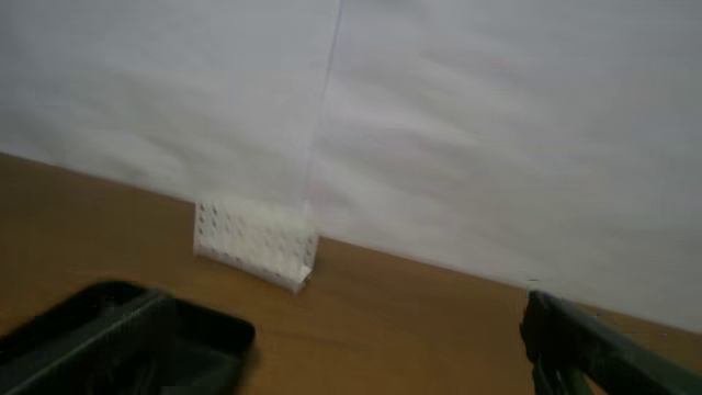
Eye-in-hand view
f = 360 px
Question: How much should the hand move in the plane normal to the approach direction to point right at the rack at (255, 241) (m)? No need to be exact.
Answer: Left: 0.14 m, down: 0.21 m.

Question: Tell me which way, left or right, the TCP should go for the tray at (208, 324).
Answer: Left.

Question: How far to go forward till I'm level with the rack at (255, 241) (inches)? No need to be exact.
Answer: 13 in.

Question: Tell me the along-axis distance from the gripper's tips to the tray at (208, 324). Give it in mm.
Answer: 188 mm.

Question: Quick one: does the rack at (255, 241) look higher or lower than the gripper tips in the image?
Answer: Higher.

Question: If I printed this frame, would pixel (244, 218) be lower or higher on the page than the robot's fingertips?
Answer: Higher.

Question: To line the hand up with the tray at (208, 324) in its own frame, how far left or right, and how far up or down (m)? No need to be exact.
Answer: Left: 0.15 m, down: 0.21 m.

